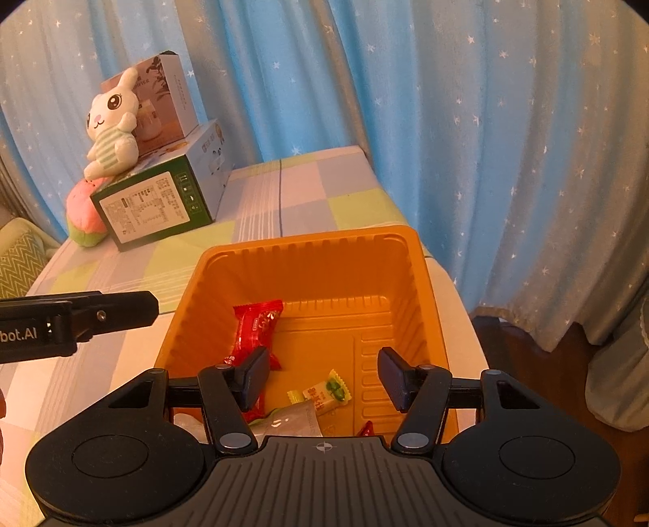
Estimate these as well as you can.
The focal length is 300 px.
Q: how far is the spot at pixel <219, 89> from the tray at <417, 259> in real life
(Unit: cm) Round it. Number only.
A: 58
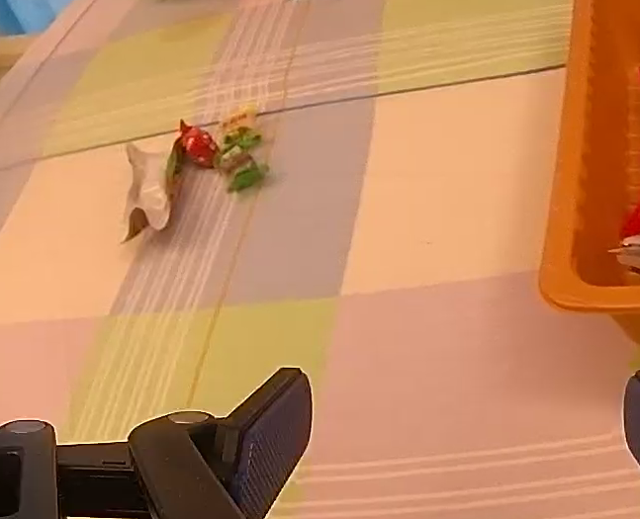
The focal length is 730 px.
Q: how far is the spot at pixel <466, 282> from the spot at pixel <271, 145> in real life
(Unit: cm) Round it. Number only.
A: 19
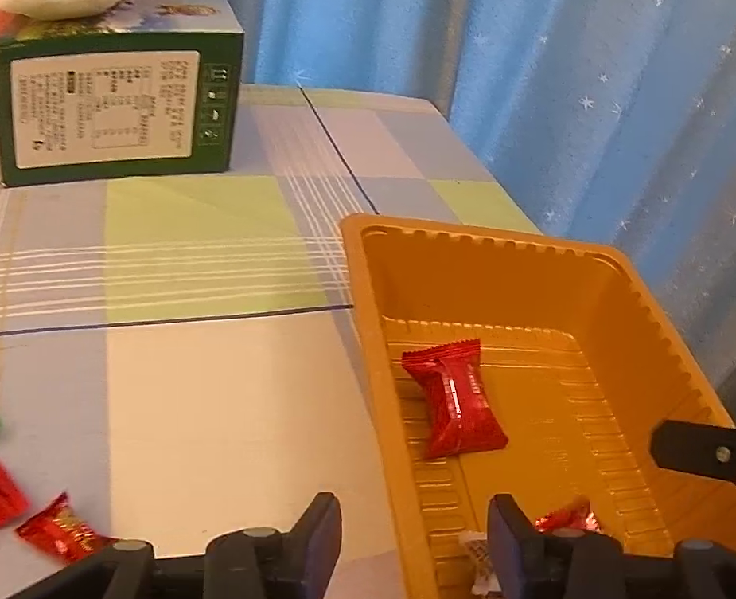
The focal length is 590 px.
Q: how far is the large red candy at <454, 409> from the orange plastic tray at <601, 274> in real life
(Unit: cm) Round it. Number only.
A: 18
